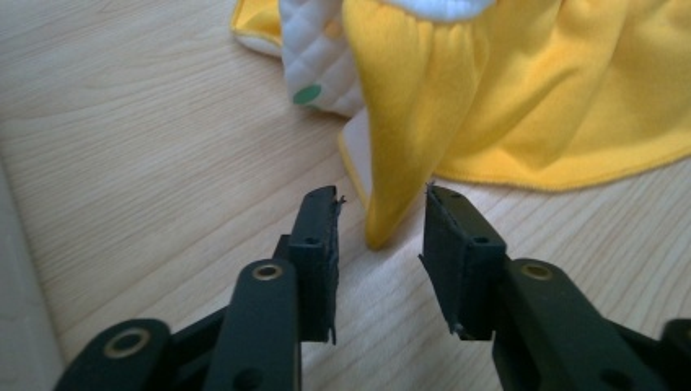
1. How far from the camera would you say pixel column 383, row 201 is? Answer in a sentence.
From the lens, pixel column 383, row 201 is about 3.6 in away.
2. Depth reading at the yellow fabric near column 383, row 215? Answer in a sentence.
The image puts the yellow fabric near column 383, row 215 at a depth of 3.7 in.
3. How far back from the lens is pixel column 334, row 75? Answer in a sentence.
By my estimate, pixel column 334, row 75 is 5.1 in from the camera.
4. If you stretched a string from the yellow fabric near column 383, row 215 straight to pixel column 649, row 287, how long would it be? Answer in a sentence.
The real-world distance between the yellow fabric near column 383, row 215 and pixel column 649, row 287 is approximately 3.9 in.
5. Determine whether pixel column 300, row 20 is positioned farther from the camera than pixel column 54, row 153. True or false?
false
